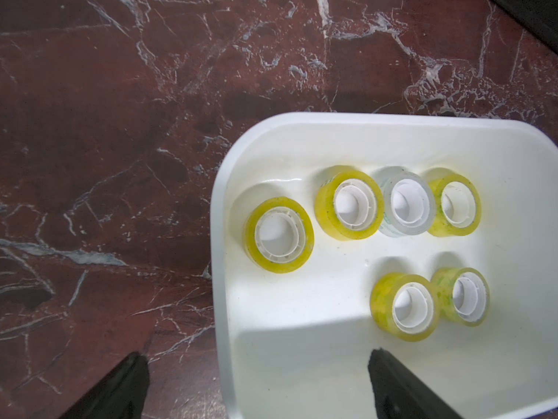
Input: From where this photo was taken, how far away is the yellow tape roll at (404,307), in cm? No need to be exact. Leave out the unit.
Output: 20
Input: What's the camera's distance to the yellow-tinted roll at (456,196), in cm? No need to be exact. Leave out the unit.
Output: 21
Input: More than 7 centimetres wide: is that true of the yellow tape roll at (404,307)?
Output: No.
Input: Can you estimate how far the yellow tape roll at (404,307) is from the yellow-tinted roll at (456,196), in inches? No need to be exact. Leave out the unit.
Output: 4
